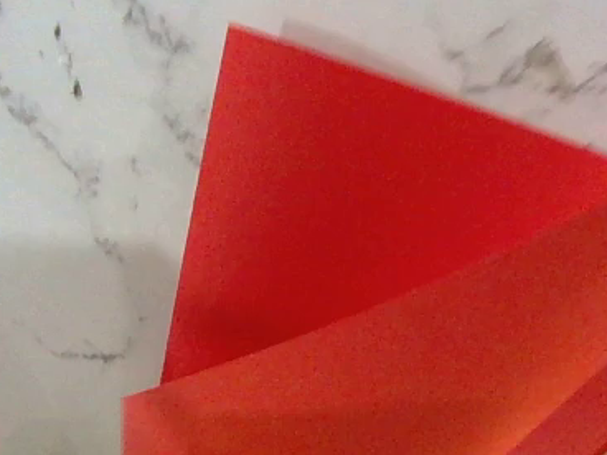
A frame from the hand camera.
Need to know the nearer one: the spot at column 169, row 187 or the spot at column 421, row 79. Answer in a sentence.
The spot at column 421, row 79 is closest.
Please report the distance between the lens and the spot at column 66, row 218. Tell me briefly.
Somewhere near 12.5 centimeters.
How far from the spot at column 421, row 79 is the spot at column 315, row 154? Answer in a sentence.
I get 1.8 centimeters.
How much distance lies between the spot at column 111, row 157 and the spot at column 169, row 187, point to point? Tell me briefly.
1.3 centimeters or so.
